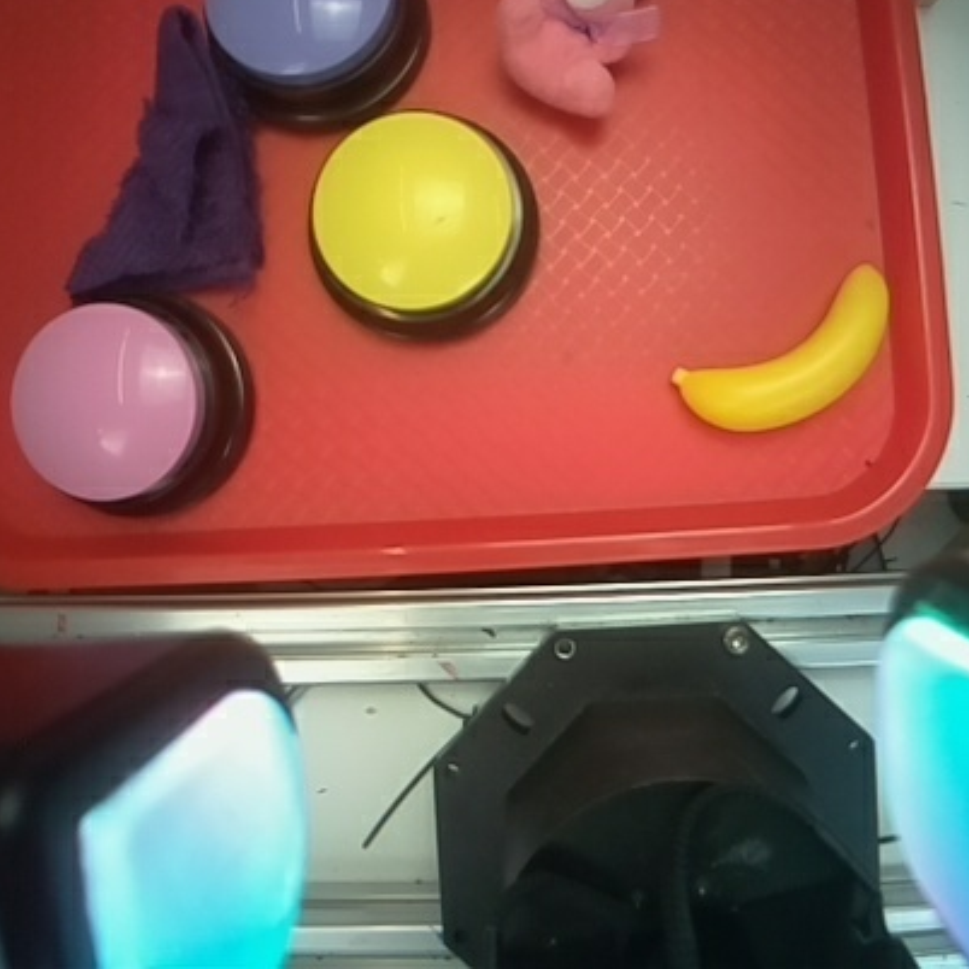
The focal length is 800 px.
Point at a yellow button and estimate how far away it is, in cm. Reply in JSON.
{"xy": [415, 210], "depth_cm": 27.9}
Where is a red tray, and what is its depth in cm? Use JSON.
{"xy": [758, 162], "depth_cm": 32.0}
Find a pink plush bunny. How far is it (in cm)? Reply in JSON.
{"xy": [570, 22], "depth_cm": 29.2}
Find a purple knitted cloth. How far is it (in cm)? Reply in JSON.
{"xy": [184, 222], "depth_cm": 29.5}
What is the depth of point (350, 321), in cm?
31.1
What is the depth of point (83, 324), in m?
0.28
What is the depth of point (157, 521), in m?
0.30
